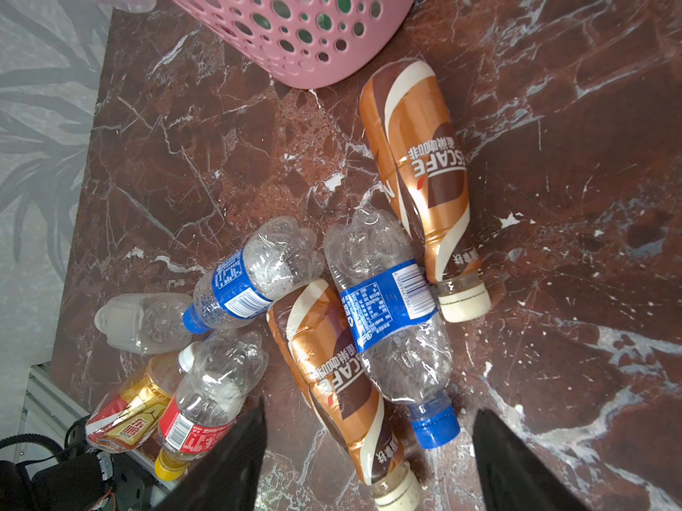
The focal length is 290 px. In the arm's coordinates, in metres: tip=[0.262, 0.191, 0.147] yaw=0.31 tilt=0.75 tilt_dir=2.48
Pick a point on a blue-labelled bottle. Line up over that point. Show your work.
Blue-labelled bottle: pixel (394, 320)
Where the gripper would land: (441, 358)
Gap right in the picture ~ -0.027 m
Gap up in the picture ~ 0.024 m
Picture right, in the arm's axes = (cos(yaw), sin(yaw)) = (cos(0.31), sin(0.31)) = (0.952, 0.305)
Picture up, in the arm's axes = (-sin(yaw), cos(yaw)) = (-0.305, 0.952)
Move = gap right * picture right + gap up * picture up = -0.027 * (0.952, 0.305) + 0.024 * (-0.305, 0.952) = (-0.033, 0.015) m
New position = tip + move = (0.262, 0.191) + (-0.033, 0.015) = (0.229, 0.206) m
Distance to move = sqrt((-0.033)**2 + 0.015**2) = 0.036 m
Already lined up (within 0.02 m)? 0.036 >= 0.02, so no
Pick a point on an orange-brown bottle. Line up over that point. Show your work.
Orange-brown bottle: pixel (408, 128)
Where the gripper would land: (441, 358)
Gap right in the picture ~ -0.006 m
Gap up in the picture ~ 0.137 m
Picture right, in the arm's axes = (cos(yaw), sin(yaw)) = (cos(0.31), sin(0.31)) = (0.952, 0.305)
Picture up, in the arm's axes = (-sin(yaw), cos(yaw)) = (-0.305, 0.952)
Move = gap right * picture right + gap up * picture up = -0.006 * (0.952, 0.305) + 0.137 * (-0.305, 0.952) = (-0.047, 0.129) m
New position = tip + move = (0.262, 0.191) + (-0.047, 0.129) = (0.215, 0.320) m
Distance to move = sqrt((-0.047)**2 + 0.129**2) = 0.137 m
Already lined up (within 0.02 m)? 0.137 >= 0.02, so no
